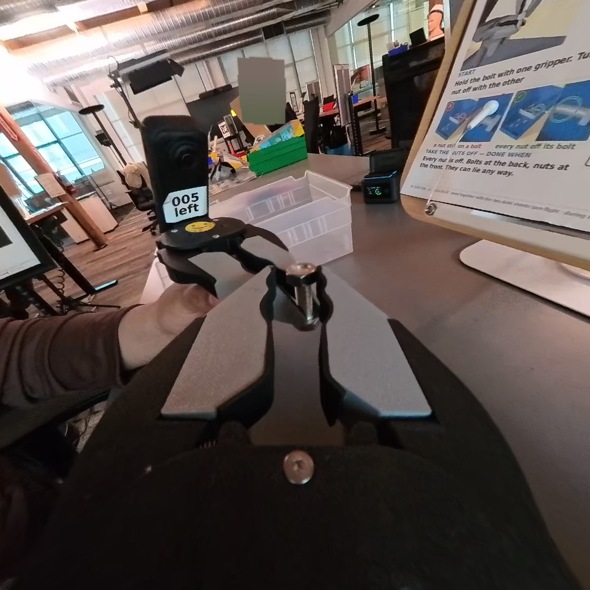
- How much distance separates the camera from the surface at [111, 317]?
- 1.0 ft
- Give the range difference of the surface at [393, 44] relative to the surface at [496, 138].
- 15.0 ft
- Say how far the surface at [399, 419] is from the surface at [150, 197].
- 17.1 ft
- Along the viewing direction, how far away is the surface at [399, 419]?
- 0.2 ft
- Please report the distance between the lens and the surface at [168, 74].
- 4.4 ft
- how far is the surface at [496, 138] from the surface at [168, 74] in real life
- 5.8 ft
